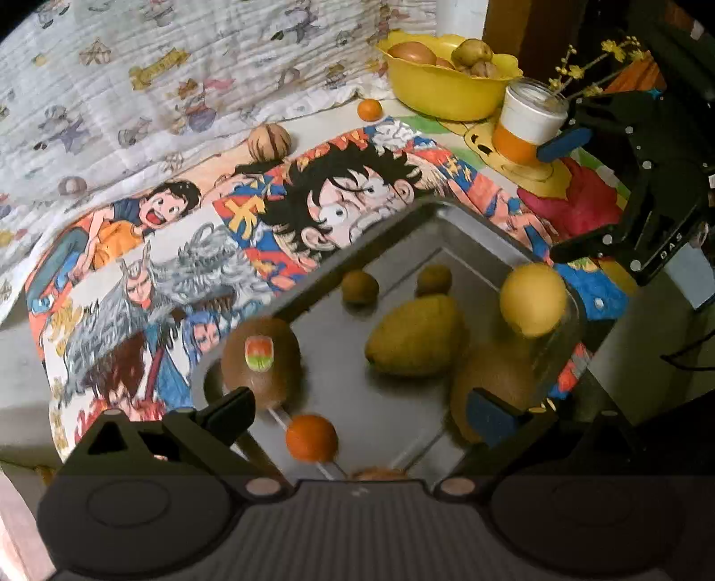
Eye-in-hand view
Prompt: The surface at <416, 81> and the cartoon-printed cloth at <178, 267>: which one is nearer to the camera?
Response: The cartoon-printed cloth at <178, 267>, I think.

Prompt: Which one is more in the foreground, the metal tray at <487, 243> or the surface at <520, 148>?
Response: That would be the metal tray at <487, 243>.

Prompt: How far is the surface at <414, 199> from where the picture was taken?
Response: The depth is 0.337 m.

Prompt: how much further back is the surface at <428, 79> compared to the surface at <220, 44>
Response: The surface at <428, 79> is 0.077 m farther back.

